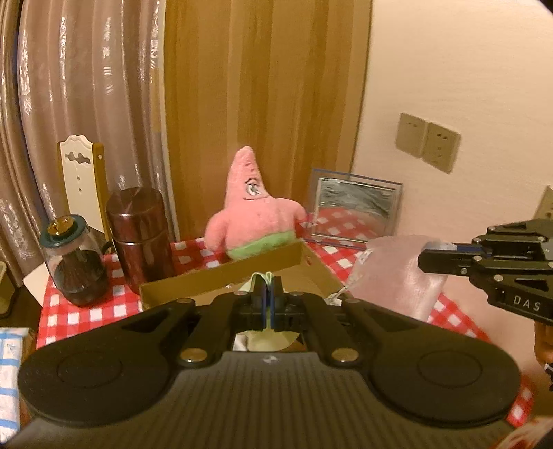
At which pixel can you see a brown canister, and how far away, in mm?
[140,235], 391 mm

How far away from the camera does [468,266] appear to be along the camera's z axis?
14.2cm

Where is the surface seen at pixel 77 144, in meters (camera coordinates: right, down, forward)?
(-0.753, -0.291, 0.772)

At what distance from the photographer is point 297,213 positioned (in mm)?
581

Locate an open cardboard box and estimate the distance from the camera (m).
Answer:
(221, 276), 0.472 m

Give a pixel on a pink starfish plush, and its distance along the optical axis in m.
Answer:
(254, 211), 0.495 m

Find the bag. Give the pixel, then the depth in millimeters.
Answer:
(397, 276), 191 millimeters

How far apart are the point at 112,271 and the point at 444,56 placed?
854mm

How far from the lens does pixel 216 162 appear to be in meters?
0.545

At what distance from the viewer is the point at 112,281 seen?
1.529 ft

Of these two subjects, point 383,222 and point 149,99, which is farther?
point 149,99

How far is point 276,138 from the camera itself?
0.577 meters

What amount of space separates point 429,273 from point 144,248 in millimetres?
415

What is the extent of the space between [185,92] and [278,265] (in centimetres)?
39.5

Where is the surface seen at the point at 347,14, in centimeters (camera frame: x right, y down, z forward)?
(19.0, -49.8, 46.0)

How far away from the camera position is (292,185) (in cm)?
66.7

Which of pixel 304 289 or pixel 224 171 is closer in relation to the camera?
pixel 304 289

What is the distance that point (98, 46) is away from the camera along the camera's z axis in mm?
821

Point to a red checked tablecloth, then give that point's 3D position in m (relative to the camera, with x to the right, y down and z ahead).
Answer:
(90, 314), at (-0.348, 0.187, 0.385)

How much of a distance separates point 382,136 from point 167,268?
590 millimetres

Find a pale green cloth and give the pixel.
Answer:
(271,341)

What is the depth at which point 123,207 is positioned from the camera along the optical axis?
377 millimetres

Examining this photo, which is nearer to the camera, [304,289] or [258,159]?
[304,289]
